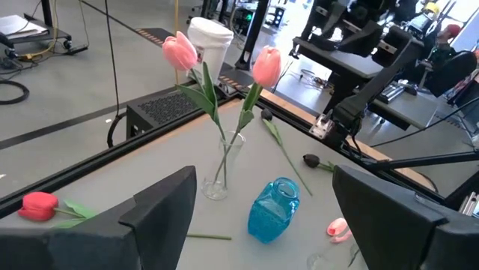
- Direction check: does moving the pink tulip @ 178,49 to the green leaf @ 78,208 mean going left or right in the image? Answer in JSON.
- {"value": "left"}
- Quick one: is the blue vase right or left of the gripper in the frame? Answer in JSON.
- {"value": "right"}
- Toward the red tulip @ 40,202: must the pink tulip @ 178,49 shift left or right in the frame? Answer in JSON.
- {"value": "left"}
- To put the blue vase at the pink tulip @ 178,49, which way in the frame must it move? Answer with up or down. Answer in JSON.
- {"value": "up"}
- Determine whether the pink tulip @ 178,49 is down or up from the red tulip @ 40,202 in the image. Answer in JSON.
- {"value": "up"}
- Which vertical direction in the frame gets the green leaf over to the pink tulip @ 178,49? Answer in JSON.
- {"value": "up"}
